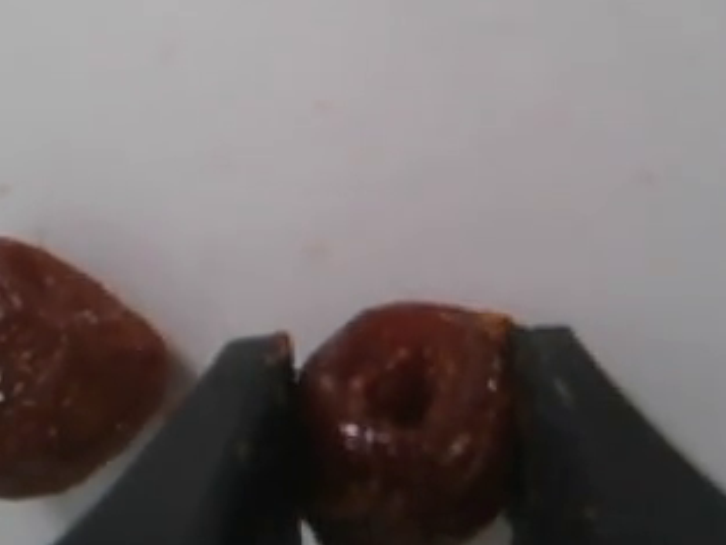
Distance of the spot at pixel (149, 291) from the lens?
=> ~13.9 centimeters
how far away is the spot at pixel (228, 56) from the camera in this shot
=> ~12.9 centimeters
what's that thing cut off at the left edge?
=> a shiny reddish-brown lump, looks like a date
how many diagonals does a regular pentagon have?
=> A regular pentagon has five diagonals.
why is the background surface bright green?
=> It isn't green, it's a whitish, pale grey surface.
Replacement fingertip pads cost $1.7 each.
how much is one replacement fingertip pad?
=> Each pad costs $1.7.
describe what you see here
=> Two glossy reddish-brown, date-like pieces on a pale surface, one of them between the dark fingers of a gripper.
Along the viewing direction, how far away is the spot at pixel (706, 411)?
=> ~12.6 centimeters
How much distance separates the camera from the date at (404, 439)?
=> ~11.2 centimeters
